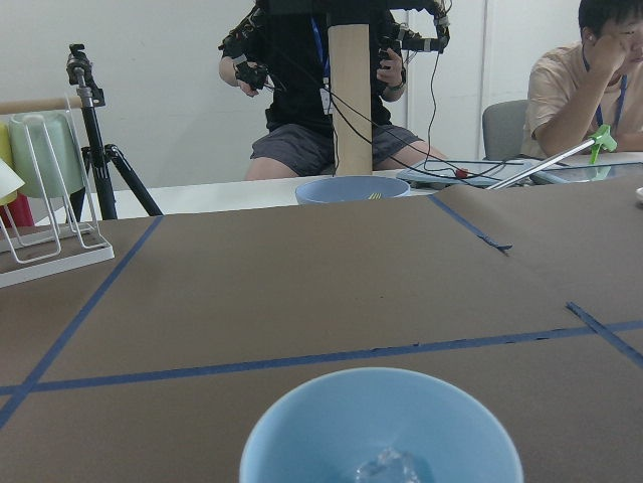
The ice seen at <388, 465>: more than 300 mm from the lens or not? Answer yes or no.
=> no
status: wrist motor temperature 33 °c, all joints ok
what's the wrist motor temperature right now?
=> the wrist motor is at 33 °c.
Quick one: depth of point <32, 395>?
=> 301 mm
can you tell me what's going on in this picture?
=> a brown tabletop marked with blue tape has a light blue bowl or cup up front and a rack of cups on the left, with two people sitting behind it.
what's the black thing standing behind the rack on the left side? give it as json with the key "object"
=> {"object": "tripod"}
